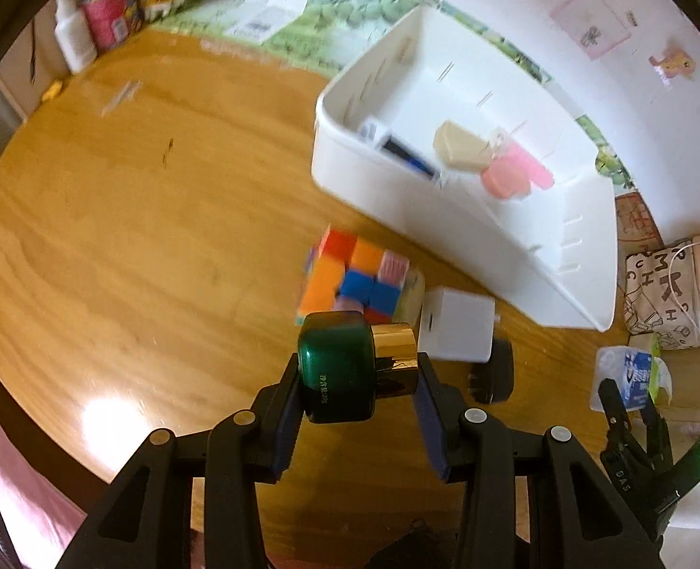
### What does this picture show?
It shows a black two-fingered gripper at work over a wooden table with a white bin and several small objects on it.

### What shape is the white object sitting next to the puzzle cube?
It is shaped like a cube or small box.

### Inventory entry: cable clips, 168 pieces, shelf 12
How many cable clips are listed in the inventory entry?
168 pieces

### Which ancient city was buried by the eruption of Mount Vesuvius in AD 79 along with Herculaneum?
Pompeii

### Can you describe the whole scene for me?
A robot gripper is holding a shiny green container with a gold cap above a wooden table. Near it are a colorful puzzle cube, a white block and a dark object, with a large white bin behind them holding a few small items. More clutter sits around the edges, including bottles at the upper left and a bag with printed letters on the right.

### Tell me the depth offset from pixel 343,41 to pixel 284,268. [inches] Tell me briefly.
About -2.0 inches.

